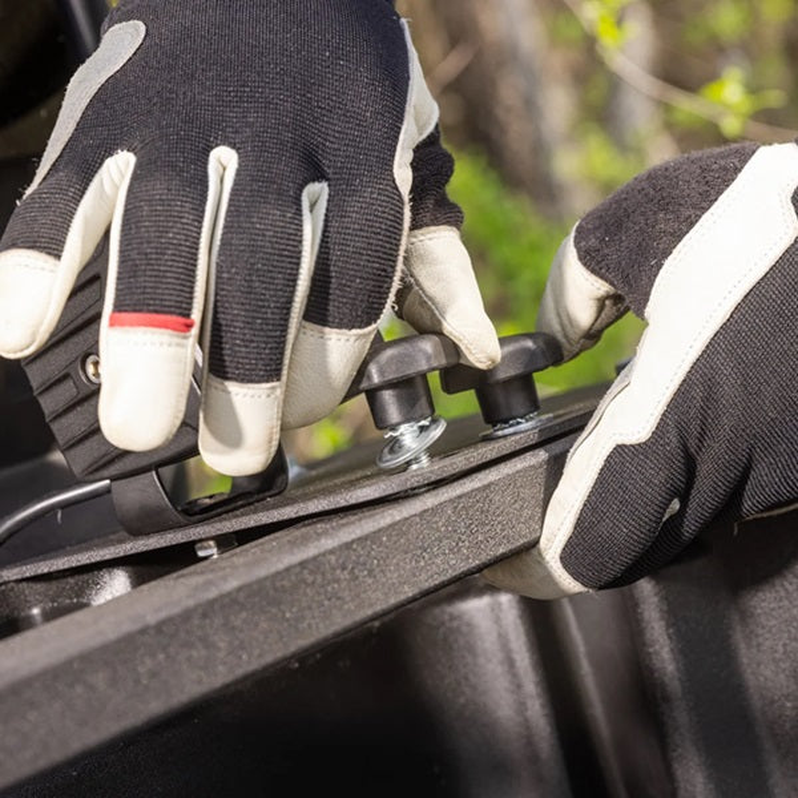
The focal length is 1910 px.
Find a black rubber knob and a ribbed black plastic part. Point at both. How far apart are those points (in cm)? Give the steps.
Black rubber knob: pixel (507, 378), depth: about 55.3 cm
Ribbed black plastic part: pixel (83, 395), depth: about 51.2 cm
Offset across the image: about 11.6 cm
Depth offset = 55.3 - 51.2 = 4.1 cm
Total distance = sqrt(offset across the image^2 + depth offset^2) = sqrt(11.6^2 + 4.1^2) = 12.3 cm
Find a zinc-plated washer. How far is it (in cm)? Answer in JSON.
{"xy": [410, 443], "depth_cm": 53.6}
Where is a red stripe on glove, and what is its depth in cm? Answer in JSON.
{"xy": [150, 321], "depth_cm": 45.2}
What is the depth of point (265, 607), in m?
0.399
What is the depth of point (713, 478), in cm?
49.6
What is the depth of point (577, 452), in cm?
49.8
